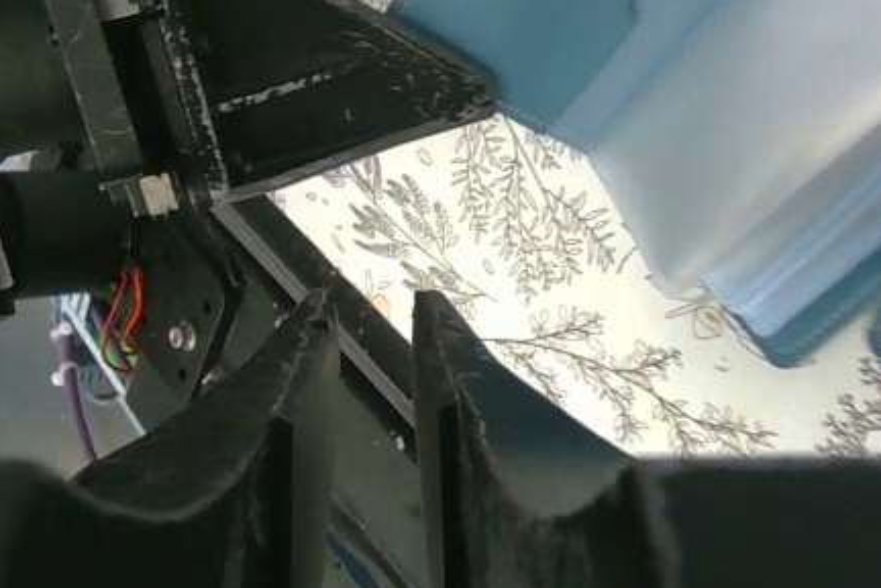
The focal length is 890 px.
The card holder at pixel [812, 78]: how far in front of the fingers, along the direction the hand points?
7.2 centimeters
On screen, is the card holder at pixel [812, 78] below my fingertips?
no
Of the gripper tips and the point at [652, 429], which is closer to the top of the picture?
the gripper tips
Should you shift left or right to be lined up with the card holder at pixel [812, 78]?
right
